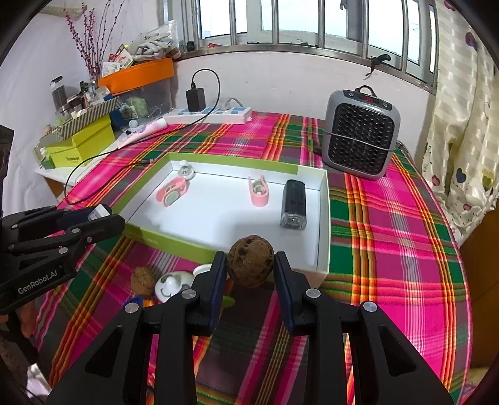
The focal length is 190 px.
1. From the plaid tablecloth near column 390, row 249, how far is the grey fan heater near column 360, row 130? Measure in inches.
6.6
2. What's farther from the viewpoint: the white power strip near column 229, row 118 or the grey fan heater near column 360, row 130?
white power strip
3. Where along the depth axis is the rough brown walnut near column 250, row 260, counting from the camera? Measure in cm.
10.4
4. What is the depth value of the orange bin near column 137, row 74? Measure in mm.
395
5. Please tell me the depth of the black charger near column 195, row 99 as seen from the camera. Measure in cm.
44.1
